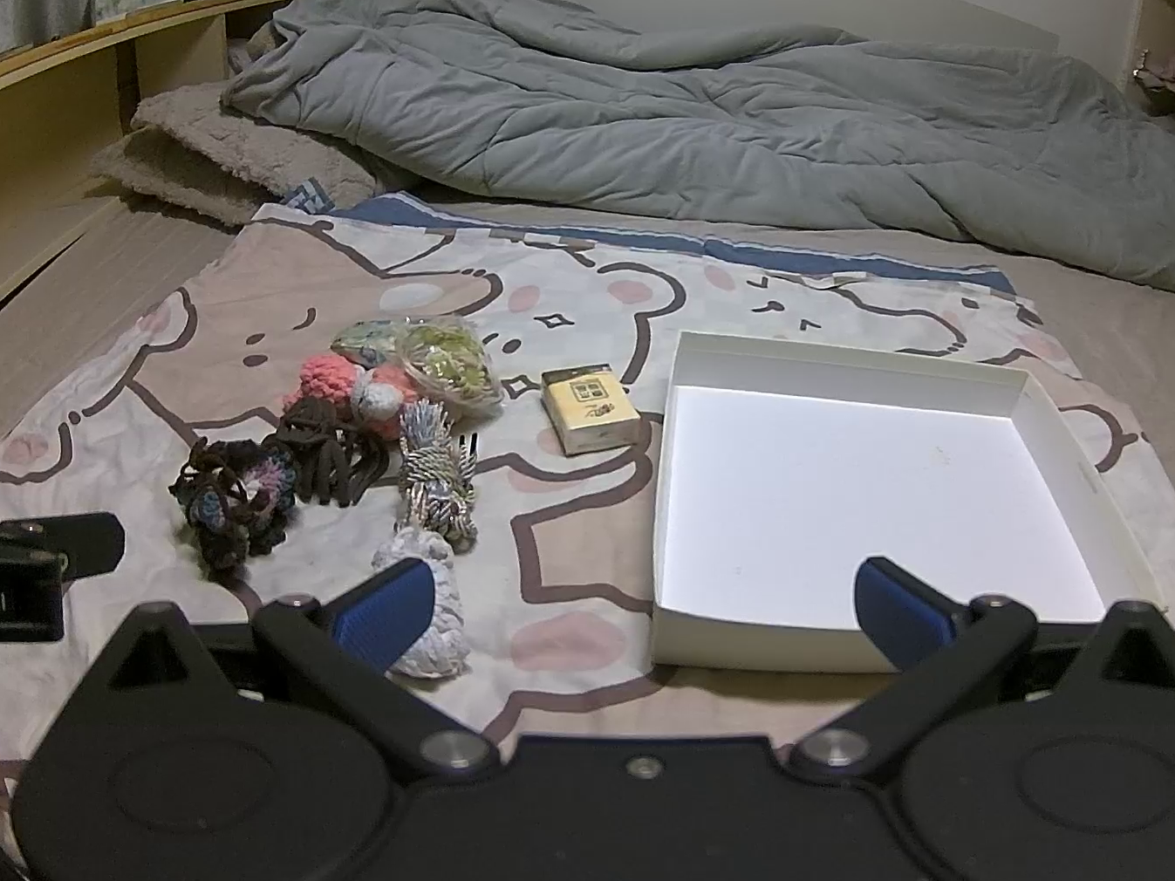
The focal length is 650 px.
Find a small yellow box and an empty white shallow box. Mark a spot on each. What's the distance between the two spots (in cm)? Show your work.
Small yellow box: at (590, 407), depth: about 45.7 cm
Empty white shallow box: at (854, 487), depth: about 44.2 cm
Difference in the image plane: about 19.5 cm
Depth difference = 45.7 - 44.2 = 1.5 cm
Distance = sqrt(difference in the image plane^2 + depth difference^2) = sqrt(19.5^2 + 1.5^2) = 19.6 cm
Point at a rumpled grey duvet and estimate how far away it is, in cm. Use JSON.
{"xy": [721, 130], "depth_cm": 88.9}
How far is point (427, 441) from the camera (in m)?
0.39
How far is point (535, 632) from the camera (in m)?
0.33
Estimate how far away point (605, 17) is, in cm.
117.9
